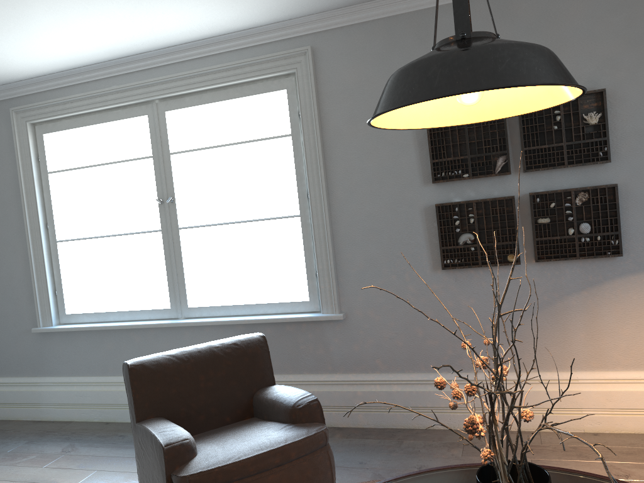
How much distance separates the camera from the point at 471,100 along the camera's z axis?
1319 mm

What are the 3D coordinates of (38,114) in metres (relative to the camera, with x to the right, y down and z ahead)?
(-2.24, -0.98, 4.41)

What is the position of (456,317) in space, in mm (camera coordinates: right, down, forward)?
(855, 508, 3537)

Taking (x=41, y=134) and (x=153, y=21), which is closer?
(x=153, y=21)

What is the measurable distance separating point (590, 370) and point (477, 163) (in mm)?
1400

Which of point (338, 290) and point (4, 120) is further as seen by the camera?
point (4, 120)

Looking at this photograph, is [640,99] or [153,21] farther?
[153,21]

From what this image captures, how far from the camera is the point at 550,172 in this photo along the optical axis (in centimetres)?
330

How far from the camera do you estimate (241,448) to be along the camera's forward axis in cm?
249

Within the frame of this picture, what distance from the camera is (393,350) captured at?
12.1ft

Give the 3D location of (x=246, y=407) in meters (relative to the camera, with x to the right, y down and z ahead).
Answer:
(-0.42, 0.95, 3.10)

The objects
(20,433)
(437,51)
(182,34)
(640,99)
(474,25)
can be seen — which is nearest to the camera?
(437,51)

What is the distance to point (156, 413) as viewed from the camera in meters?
2.87

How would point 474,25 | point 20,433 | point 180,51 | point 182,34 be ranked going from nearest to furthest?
point 474,25 < point 182,34 < point 180,51 < point 20,433

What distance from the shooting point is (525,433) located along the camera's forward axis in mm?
3391

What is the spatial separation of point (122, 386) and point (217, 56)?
2606 mm

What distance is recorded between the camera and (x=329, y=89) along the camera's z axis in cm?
368

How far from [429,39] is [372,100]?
1.65 feet

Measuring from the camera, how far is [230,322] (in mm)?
3968

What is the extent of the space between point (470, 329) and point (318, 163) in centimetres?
145

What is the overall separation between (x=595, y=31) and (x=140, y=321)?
3649mm

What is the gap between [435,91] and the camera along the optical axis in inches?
44.9

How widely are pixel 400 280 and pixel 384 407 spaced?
849mm
